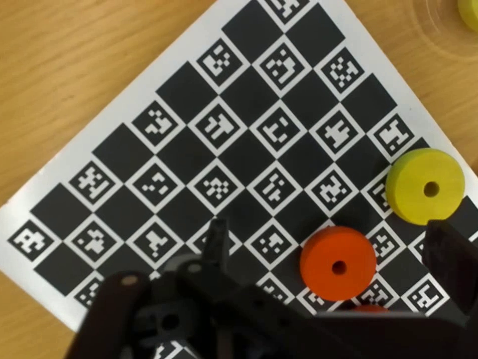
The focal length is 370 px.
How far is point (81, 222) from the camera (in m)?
0.171
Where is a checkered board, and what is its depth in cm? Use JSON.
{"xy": [187, 149], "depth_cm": 16.9}
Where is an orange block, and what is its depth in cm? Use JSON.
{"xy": [337, 264], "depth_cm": 18.2}
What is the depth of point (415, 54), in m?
0.176
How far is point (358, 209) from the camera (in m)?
0.182
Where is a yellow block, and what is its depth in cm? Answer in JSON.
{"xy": [425, 185], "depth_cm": 17.8}
